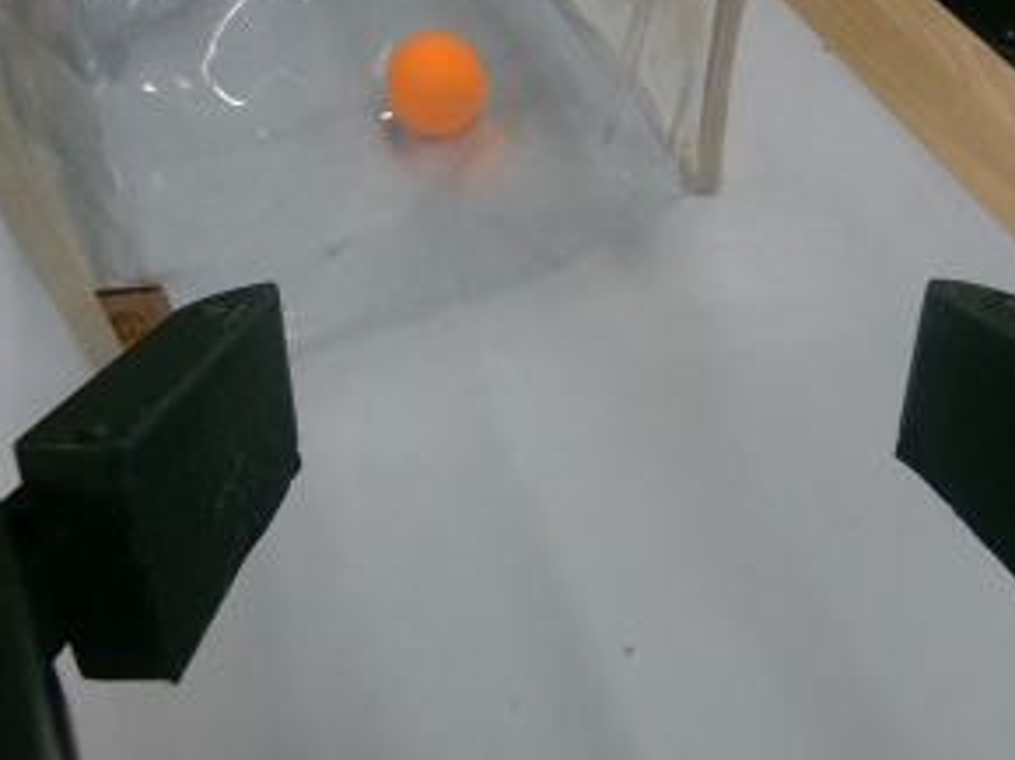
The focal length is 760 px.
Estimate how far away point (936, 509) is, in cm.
24.5
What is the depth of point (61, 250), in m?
0.20
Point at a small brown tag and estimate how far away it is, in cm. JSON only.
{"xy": [134, 306], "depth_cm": 21.7}
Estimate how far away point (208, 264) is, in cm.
28.6
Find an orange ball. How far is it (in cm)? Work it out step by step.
Location: (435, 71)
Opposite edges: (435, 33), (435, 134)
Size in the image = 134 − 33 = 101 px
True size ≈ 4.0 cm
Depth = focal length × true size / size in the image = 760 × 4.0 / 101 = 30.1 cm
